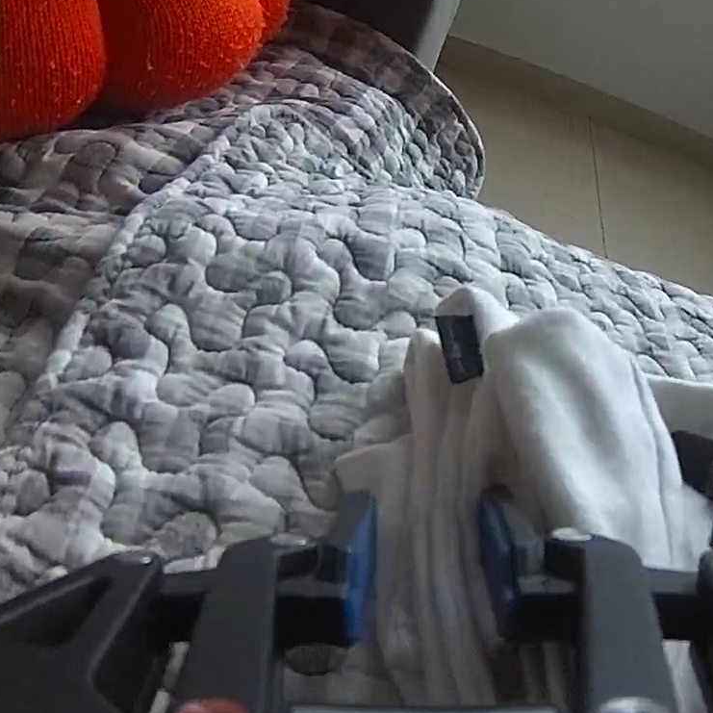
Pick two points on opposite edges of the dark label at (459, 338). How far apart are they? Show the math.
Actual size ≈ 1.7 cm
Endpoints: (453, 313), (469, 381)
Apparent size = √((469 - 453)² + (381 - 313)²) = 70 px
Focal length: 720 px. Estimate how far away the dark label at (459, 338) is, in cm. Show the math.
Distance = focal length × actual size / apparent size = 720 × 1.7 / 70 = 17.5 cm
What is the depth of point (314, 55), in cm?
52.6
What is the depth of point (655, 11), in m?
1.832
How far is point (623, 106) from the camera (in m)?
1.991
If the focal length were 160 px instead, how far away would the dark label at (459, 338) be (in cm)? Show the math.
Distance = focal length × actual size / apparent size = 160 × 1.7 / 70 = 3.9 cm
